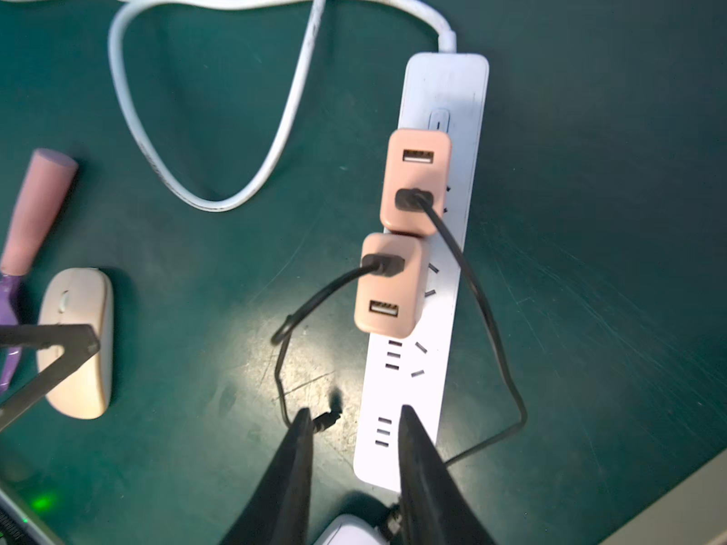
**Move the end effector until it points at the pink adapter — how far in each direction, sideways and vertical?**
Right 22 millimeters, up 59 millimeters.

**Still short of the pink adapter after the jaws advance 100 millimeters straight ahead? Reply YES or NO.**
NO.

